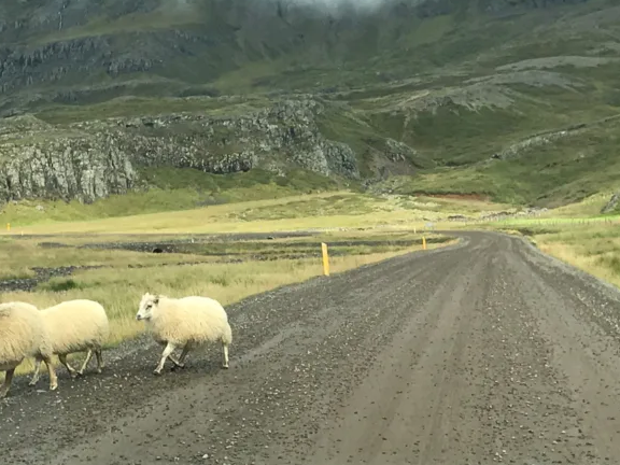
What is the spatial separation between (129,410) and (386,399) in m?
3.20

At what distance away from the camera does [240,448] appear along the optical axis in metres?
9.03

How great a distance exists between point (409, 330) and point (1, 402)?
26.7 ft

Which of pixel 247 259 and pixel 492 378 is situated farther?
pixel 247 259

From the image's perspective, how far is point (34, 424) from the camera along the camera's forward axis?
1052 cm

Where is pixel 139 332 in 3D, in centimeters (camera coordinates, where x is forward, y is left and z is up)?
(1913, 362, -213)

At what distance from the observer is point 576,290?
2543cm

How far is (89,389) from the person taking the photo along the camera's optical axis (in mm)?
12750

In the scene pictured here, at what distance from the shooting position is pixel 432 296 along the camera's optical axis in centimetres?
2475

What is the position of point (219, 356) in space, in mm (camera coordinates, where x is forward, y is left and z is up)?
(15202, 1544, -2126)

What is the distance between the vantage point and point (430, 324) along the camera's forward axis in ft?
60.8

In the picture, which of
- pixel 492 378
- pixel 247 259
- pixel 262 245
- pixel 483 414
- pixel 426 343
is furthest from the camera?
pixel 262 245

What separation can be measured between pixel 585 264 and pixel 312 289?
1511 cm

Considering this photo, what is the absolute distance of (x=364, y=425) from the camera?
32.3 ft

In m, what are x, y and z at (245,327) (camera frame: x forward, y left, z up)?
(19.25, 1.37, -2.07)

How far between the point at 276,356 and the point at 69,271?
3544cm

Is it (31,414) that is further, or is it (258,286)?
(258,286)

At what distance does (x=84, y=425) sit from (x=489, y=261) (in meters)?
33.1

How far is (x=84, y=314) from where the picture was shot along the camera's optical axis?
14.0 meters

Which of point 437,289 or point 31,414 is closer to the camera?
point 31,414

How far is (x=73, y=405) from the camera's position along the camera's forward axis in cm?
1159

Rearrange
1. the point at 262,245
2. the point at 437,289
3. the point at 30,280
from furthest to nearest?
the point at 262,245, the point at 30,280, the point at 437,289

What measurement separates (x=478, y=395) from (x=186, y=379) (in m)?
4.43
